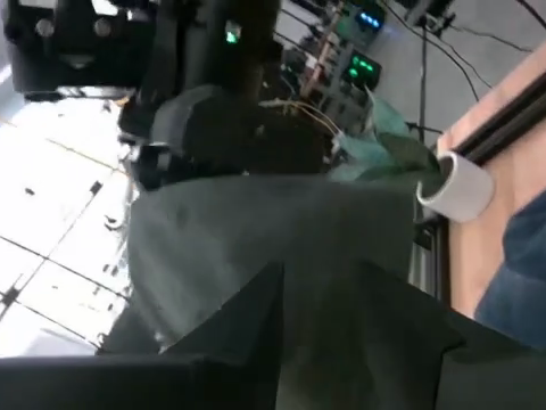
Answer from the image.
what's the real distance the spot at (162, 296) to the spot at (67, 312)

I get 3417 mm.

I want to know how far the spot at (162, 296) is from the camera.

I'd estimate 139 mm.

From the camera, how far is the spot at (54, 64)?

142 mm, roughly.

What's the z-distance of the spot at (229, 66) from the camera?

Depth: 168 mm.

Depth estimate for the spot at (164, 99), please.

It's about 163 mm away.

